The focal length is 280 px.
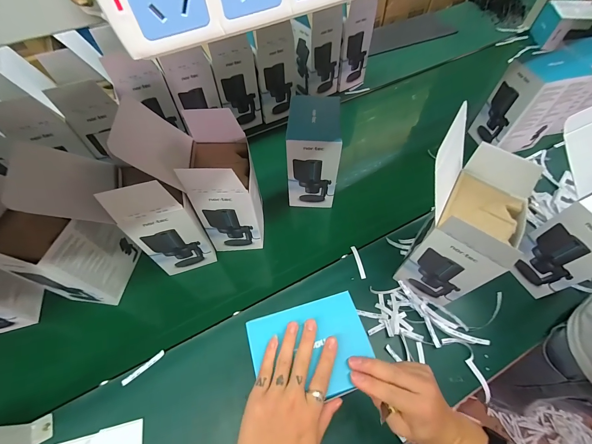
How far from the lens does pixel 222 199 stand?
20.34 inches

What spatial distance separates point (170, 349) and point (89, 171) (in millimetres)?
374

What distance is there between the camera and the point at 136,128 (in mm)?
460

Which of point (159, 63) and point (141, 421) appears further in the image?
point (159, 63)

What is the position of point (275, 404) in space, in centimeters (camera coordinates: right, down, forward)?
(-2.1, 19.4, 29.8)

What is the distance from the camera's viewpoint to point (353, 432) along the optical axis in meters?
0.52

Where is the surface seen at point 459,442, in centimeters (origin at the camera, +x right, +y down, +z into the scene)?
(19.0, 25.5, 32.5)

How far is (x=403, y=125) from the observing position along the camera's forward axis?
194.2 cm

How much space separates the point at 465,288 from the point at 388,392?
0.28 meters

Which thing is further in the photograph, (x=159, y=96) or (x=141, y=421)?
(x=159, y=96)

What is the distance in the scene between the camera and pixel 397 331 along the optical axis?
1.891ft

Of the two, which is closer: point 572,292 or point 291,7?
point 291,7

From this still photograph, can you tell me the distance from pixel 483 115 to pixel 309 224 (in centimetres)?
60.4

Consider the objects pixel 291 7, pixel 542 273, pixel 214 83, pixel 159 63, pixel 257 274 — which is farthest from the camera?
pixel 257 274

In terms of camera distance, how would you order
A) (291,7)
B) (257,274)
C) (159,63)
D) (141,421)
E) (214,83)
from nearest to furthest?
1. (291,7)
2. (141,421)
3. (159,63)
4. (214,83)
5. (257,274)

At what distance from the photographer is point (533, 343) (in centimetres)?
58.7

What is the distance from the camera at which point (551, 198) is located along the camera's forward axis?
72.4cm

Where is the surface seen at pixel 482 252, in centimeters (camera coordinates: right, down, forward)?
(27.2, 4.4, 40.9)

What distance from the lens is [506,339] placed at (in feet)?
1.91

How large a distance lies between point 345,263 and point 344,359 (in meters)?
0.34

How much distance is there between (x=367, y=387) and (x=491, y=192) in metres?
0.38

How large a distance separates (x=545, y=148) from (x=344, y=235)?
614 mm

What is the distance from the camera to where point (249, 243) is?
0.66 meters
